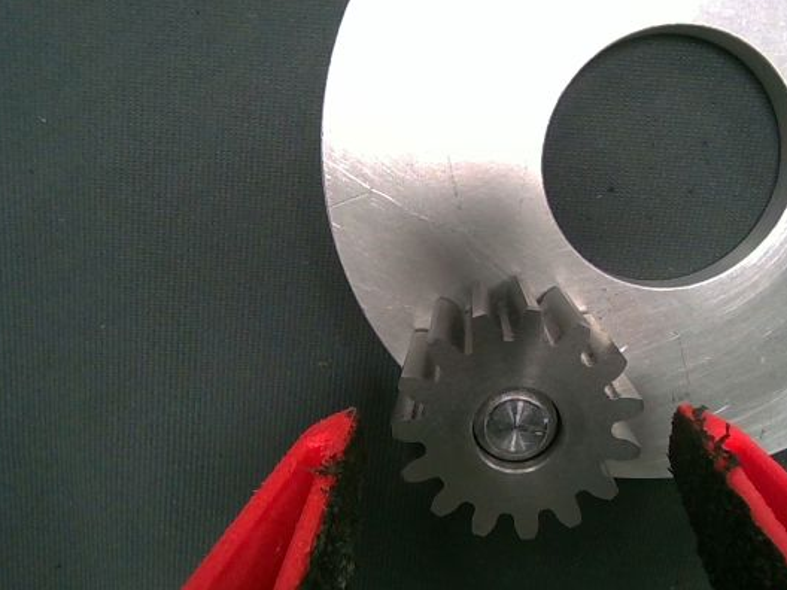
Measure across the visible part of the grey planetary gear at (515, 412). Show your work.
True size ≈ 4.4 cm
Endpoints: (482, 287), (542, 512)
Size in the image = √((542 - 482)² + (512 - 287)²) = 233 px
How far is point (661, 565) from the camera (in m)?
0.139
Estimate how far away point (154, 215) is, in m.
0.120
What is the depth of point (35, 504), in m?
0.136
